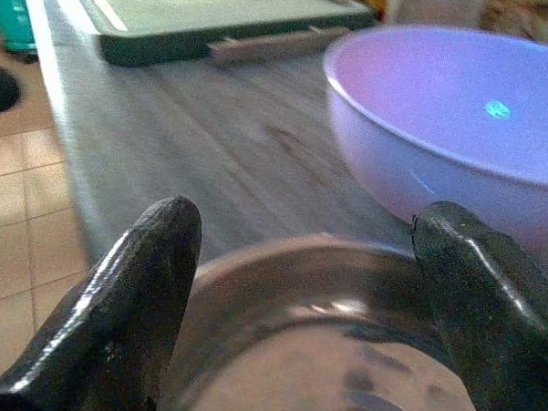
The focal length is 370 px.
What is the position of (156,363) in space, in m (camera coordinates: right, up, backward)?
(-0.023, -0.030, -0.071)

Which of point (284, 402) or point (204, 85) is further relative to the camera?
point (204, 85)

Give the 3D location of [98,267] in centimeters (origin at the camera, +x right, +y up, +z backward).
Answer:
(-3.2, -1.1, -6.7)

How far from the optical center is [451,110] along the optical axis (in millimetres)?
204

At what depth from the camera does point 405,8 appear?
0.33 meters

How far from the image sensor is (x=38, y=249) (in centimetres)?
103.7

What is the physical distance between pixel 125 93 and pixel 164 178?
0.11 m

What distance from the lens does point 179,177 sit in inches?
7.48

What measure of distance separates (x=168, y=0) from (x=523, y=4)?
357 millimetres

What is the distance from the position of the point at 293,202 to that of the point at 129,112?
0.439 ft

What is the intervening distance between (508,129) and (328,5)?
0.29 meters

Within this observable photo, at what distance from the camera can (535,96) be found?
0.635ft

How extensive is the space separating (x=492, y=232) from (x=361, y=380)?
2.81 inches

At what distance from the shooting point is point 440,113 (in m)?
0.20

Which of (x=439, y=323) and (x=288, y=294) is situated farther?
(x=288, y=294)

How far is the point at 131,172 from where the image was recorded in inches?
7.52

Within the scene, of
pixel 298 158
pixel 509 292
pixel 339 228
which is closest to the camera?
pixel 509 292

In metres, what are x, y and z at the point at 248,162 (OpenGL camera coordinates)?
(-0.014, 0.024, -0.203)

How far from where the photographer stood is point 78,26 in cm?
36.6

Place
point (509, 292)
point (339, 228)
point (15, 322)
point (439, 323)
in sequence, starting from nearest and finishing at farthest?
1. point (509, 292)
2. point (439, 323)
3. point (339, 228)
4. point (15, 322)

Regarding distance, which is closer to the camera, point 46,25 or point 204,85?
point 204,85

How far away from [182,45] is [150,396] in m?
0.30

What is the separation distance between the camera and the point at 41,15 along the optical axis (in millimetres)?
384
